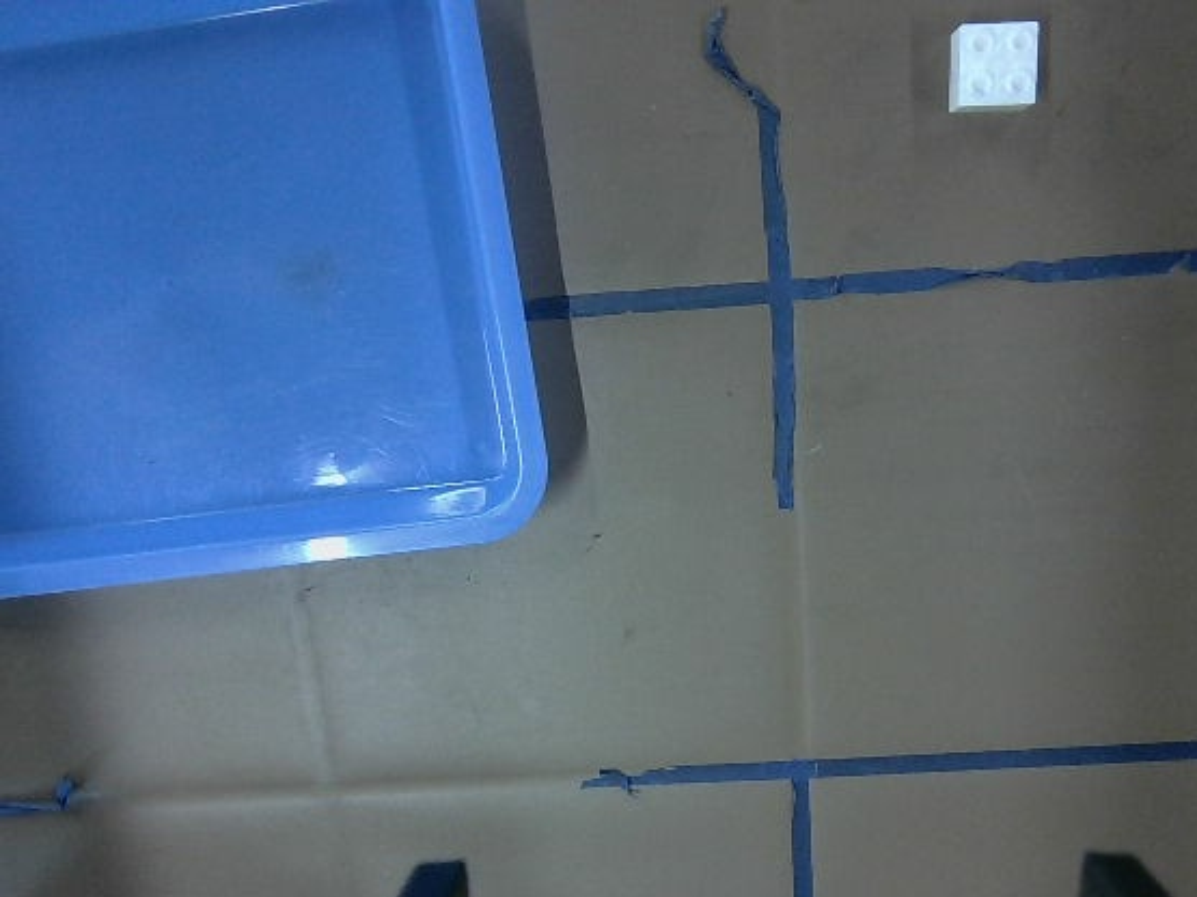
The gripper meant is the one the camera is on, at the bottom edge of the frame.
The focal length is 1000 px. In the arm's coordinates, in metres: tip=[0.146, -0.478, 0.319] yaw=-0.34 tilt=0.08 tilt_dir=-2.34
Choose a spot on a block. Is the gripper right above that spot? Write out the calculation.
Block: at (995, 54)
Where the gripper would land: (743, 513)
Offset right in the picture: about 0.106 m
Offset up in the picture: about 0.193 m
Picture right, in the arm's axes = (cos(yaw), sin(yaw)) = (cos(-0.34), sin(-0.34)) = (0.943, -0.333)
Picture up, in the arm's axes = (-sin(yaw), cos(yaw)) = (0.333, 0.943)
Move = offset right * picture right + offset up * picture up = 0.106 * (0.943, -0.333) + 0.193 * (0.333, 0.943) = (0.164, 0.147) m
New position = tip + move = (0.146, -0.478) + (0.164, 0.147) = (0.310, -0.331) m
Length of the move = sqrt(0.164^2 + 0.147^2) = 0.220 m
Lined up (within 0.02 m)? 0.220 >= 0.02, so no
